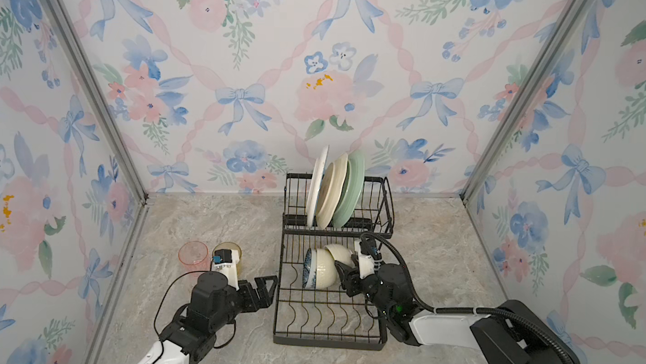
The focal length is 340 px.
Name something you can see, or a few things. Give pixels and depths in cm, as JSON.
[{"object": "blue floral bowl", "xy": [309, 274], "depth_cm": 90.6}]
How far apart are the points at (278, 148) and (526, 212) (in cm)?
75.9
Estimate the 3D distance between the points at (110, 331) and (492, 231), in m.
1.205
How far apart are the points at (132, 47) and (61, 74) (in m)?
0.184
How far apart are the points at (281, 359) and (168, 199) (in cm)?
70.0
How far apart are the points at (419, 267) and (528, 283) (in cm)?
28.8
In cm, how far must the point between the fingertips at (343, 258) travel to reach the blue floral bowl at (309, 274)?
10.3
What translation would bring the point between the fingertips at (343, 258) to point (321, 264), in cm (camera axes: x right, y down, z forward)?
-6.2, 1.4, -1.2
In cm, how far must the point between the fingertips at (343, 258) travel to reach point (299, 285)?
16.1
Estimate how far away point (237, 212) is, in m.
1.186
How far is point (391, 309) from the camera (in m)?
0.722
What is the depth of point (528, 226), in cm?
96.6
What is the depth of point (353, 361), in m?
0.863
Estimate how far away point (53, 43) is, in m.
0.806
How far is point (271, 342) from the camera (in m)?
0.882
